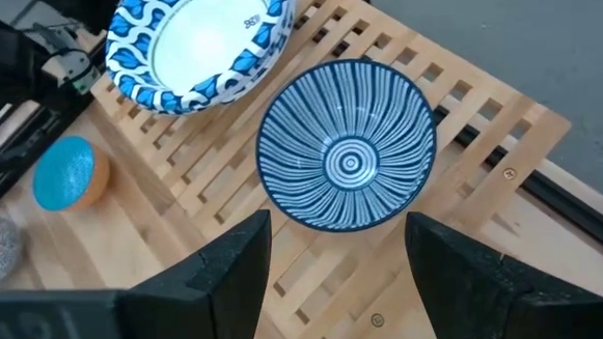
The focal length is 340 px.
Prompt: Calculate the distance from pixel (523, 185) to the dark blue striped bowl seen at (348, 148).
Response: 0.252 m

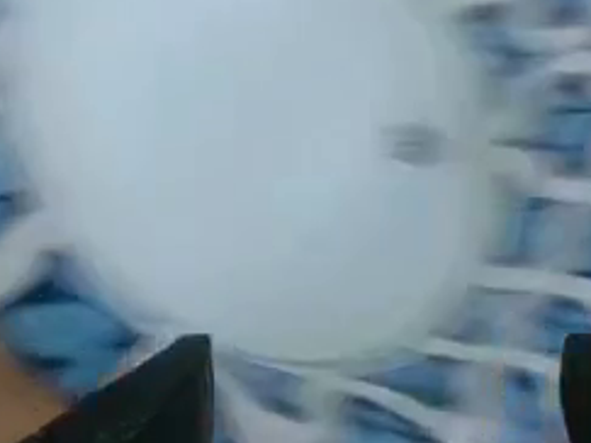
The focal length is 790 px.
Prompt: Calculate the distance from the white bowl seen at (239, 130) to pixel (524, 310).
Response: 0.082 m

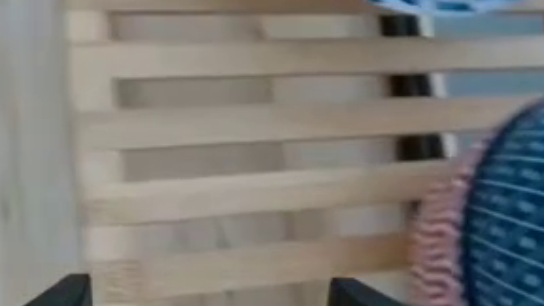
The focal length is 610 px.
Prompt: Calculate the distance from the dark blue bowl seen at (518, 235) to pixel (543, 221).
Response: 0.008 m

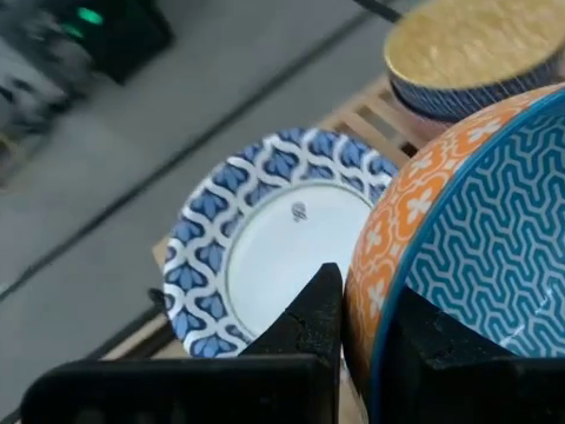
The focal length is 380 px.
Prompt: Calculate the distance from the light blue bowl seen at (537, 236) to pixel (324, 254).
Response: 0.177 m

